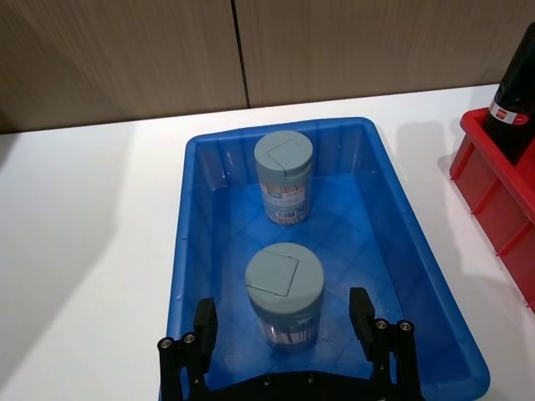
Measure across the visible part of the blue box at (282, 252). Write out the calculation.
True size ≈ 17.0 cm
Endpoints: (176, 247), (434, 261)
Size in pixels = √((434 - 176)² + (261 - 247)²) = 258 px
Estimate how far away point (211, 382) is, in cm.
23.3
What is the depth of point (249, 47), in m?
0.384
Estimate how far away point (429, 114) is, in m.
0.414
